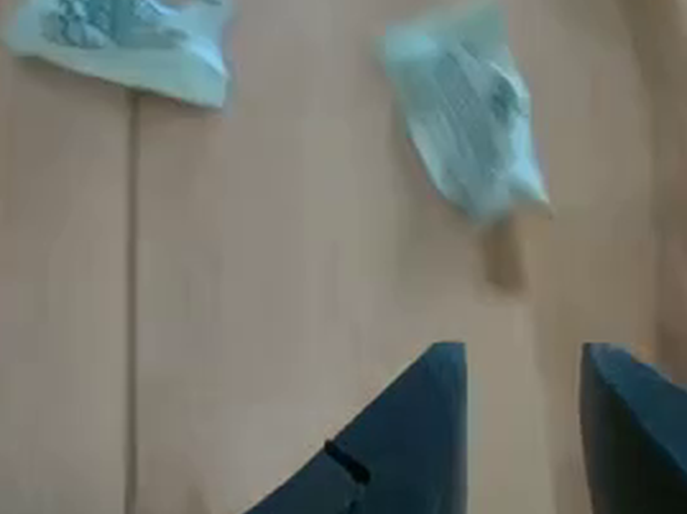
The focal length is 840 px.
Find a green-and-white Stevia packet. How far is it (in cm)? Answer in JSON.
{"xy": [90, 24], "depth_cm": 18.8}
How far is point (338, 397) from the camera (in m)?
0.17
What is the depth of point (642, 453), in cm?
7.9
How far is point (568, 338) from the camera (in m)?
0.18
